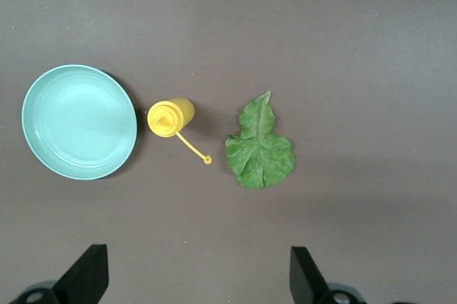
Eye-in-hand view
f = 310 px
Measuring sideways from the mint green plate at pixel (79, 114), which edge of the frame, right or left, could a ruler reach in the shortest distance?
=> left
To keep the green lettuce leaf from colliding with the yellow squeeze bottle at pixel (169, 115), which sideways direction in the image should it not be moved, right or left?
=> left
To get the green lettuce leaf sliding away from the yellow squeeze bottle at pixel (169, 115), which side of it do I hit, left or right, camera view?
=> left
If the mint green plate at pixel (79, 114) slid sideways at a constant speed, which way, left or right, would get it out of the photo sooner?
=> left
